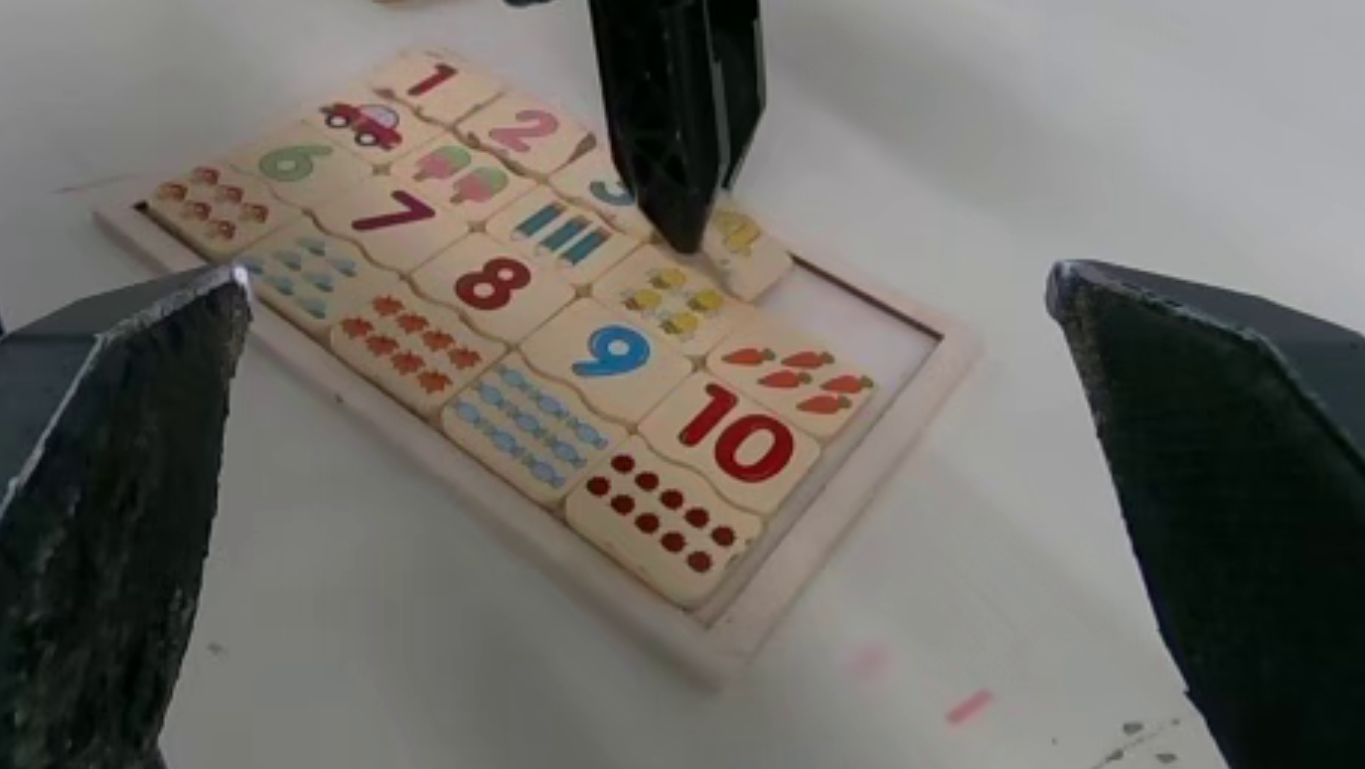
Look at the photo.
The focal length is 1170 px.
the tile near (x=517, y=415) breadth = 3 cm
the tile near (x=517, y=415) z-depth = 27 cm
